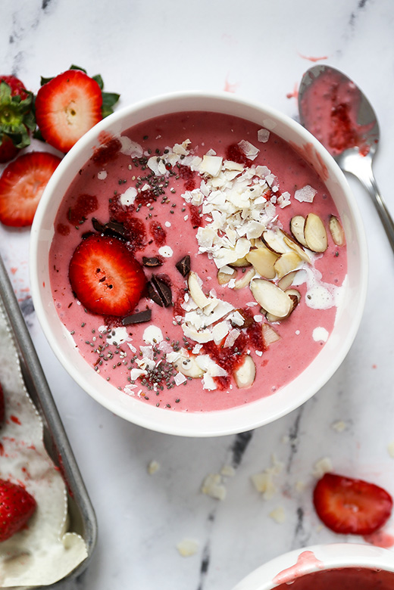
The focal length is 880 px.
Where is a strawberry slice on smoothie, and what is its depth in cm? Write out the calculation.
Position in the image: (106, 276)
Endpoints: (85, 239), (127, 313)
Size in pixels = sqrt((127 - 85)^2 + (313 - 239)^2) = 85 px
Physical size: about 3.8 cm
Distance = focal length * physical size / size in pixels = 880 * 3.8 / 85 = 39.3 cm
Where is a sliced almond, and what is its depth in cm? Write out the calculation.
Position in the image: (270, 297)
Endpoints: (251, 281), (288, 312)
Size in pixels = sqrt((288 - 251)^2 + (312 - 281)^2) = 48 px
Physical size: about 2.1 cm
Distance = focal length * physical size / size in pixels = 880 * 2.1 / 48 = 38.5 cm
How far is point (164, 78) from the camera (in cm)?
41.7
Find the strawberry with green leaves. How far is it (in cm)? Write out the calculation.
Position in the image: (70, 107)
Endpoints: (42, 138), (100, 76)
Size in pixels = sqrt((100 - 42)^2 + (138 - 76)^2) = 85 px
Physical size: about 3.9 cm
Distance = focal length * physical size / size in pixels = 880 * 3.9 / 85 = 40.4 cm
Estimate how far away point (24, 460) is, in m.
0.420
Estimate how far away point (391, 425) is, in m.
0.428
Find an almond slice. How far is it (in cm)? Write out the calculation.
Position in the image: (315, 234)
Endpoints: (311, 213), (320, 251)
Size in pixels = sqrt((320 - 311)^2 + (251 - 213)^2) = 39 px
Physical size: about 1.7 cm
Distance = focal length * physical size / size in pixels = 880 * 1.7 / 39 = 38.4 cm
